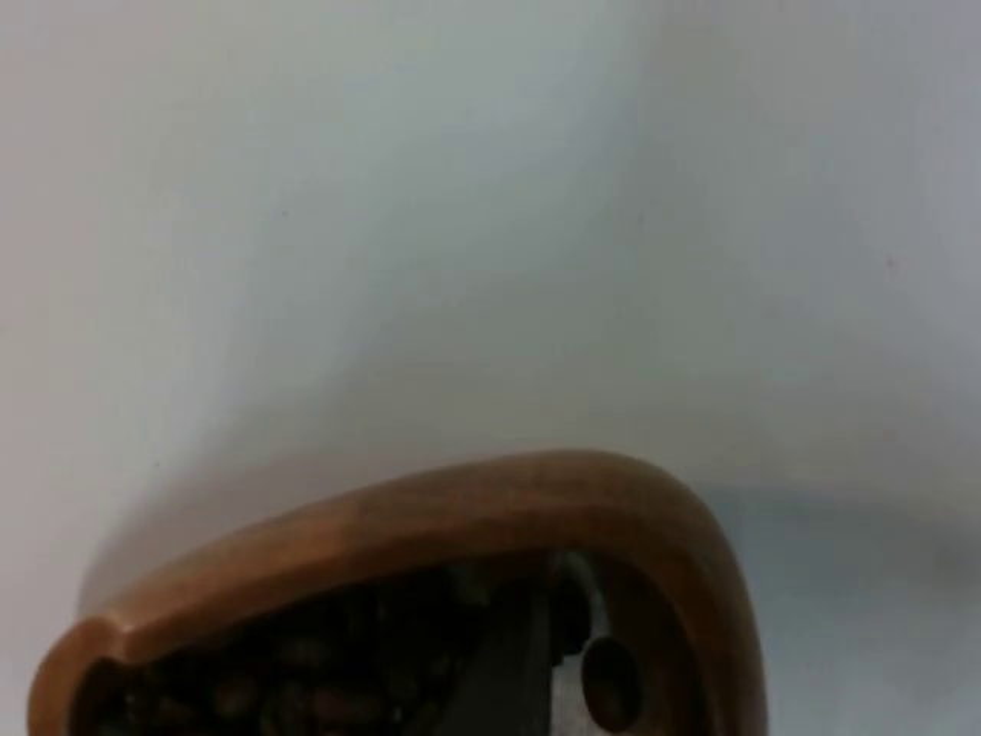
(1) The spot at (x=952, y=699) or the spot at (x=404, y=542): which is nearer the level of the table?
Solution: The spot at (x=952, y=699) is lower.
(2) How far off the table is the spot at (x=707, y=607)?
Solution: Its height is 20 millimetres.
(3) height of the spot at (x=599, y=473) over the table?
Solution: It's 19 millimetres up.
